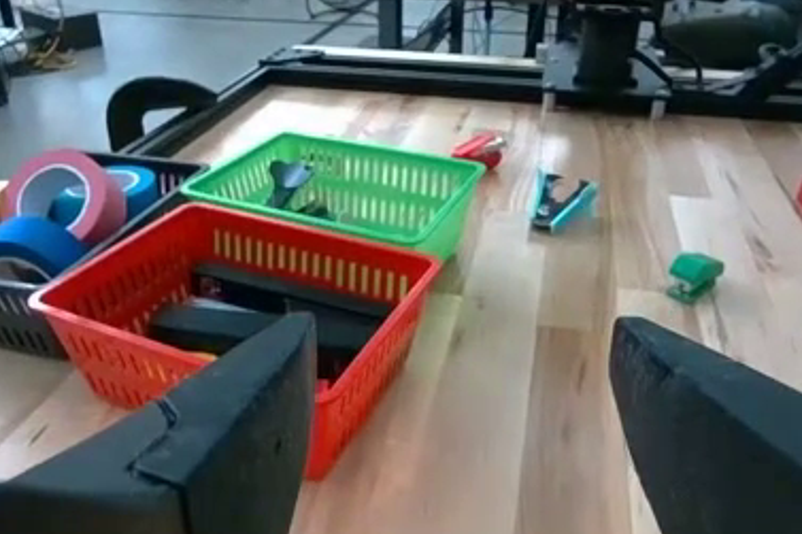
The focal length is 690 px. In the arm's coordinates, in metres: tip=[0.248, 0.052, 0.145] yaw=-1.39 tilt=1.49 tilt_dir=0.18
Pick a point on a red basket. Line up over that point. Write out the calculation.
Red basket: pixel (354, 398)
Where the gripper would land: below the picture
Offset right in the picture ~ -0.031 m
Offset up in the picture ~ 0.145 m
Picture right, in the arm's axes = (cos(yaw), sin(yaw)) = (cos(-1.39), sin(-1.39)) = (0.180, -0.984)
Picture up, in the arm's axes = (-sin(yaw), cos(yaw)) = (0.984, 0.180)
Move = offset right * picture right + offset up * picture up = -0.031 * (0.180, -0.984) + 0.145 * (0.984, 0.180) = (0.137, 0.057) m
New position = tip + move = (0.248, 0.052) + (0.137, 0.057) = (0.385, 0.109) m
Length of the move = sqrt(0.137**2 + 0.057**2) = 0.148 m
Lined up before moving (within 0.02 m)? 0.148 >= 0.02, so no
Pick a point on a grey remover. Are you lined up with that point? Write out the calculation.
Grey remover: pixel (288, 179)
Where the gripper would land: below the picture
Offset right in the picture ~ -0.089 m
Offset up in the picture ~ 0.344 m
Picture right, in the arm's axes = (cos(yaw), sin(yaw)) = (cos(-1.39), sin(-1.39)) = (0.180, -0.984)
Picture up, in the arm's axes = (-sin(yaw), cos(yaw)) = (0.984, 0.180)
Move = offset right * picture right + offset up * picture up = -0.089 * (0.180, -0.984) + 0.344 * (0.984, 0.180) = (0.322, 0.149) m
New position = tip + move = (0.248, 0.052) + (0.322, 0.149) = (0.570, 0.201) m
Length of the move = sqrt(0.322**2 + 0.149**2) = 0.355 m
Lined up (within 0.02 m)? 0.355 >= 0.02, so no
